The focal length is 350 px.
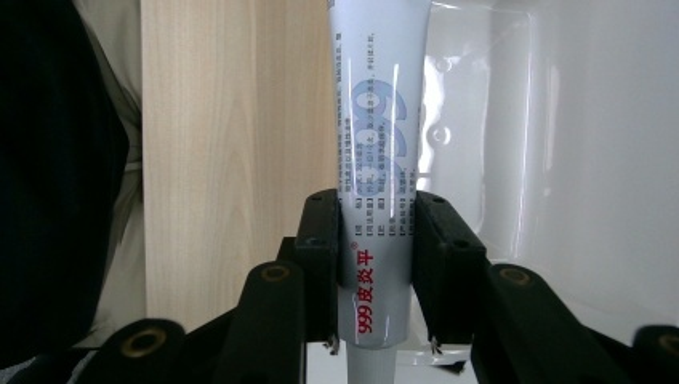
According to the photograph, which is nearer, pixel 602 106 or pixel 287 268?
pixel 287 268

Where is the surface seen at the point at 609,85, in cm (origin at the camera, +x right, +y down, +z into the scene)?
(23.6, -9.4, 30.0)

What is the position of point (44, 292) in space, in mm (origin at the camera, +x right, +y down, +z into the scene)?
(-259, 87, 304)

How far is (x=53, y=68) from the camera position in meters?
0.293

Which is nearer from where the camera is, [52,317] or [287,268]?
[287,268]

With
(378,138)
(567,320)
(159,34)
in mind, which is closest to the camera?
(567,320)

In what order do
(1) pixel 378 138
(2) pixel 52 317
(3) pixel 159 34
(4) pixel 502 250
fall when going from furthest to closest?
(2) pixel 52 317, (4) pixel 502 250, (3) pixel 159 34, (1) pixel 378 138

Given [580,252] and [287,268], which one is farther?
[580,252]

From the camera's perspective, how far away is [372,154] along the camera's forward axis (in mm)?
90

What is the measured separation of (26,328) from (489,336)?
41.6cm

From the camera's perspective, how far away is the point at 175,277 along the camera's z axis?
0.887 ft

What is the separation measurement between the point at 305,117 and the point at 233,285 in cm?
14.5

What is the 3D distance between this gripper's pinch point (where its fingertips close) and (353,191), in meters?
0.022

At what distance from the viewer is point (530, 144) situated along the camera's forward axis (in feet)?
0.965

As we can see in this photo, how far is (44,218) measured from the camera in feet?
0.932

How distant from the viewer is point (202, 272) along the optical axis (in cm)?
27.2

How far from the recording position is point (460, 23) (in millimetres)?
280

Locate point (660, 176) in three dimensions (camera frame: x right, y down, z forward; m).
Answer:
(0.291, -0.015, 0.311)

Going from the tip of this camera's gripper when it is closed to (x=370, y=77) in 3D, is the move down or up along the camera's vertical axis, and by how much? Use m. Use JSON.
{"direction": "up", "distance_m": 0.037}

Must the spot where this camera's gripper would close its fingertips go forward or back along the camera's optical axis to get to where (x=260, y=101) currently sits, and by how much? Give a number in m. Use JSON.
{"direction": "forward", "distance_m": 0.156}

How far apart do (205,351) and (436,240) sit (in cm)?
5.2

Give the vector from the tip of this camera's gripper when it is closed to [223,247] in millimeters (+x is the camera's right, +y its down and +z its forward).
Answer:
(-99, 34, 161)

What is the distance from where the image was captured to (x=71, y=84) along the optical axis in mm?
300

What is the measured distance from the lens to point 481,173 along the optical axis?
0.291 metres

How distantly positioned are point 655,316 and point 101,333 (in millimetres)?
548

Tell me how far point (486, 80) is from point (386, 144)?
238 mm

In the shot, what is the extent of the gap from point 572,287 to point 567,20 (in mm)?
233
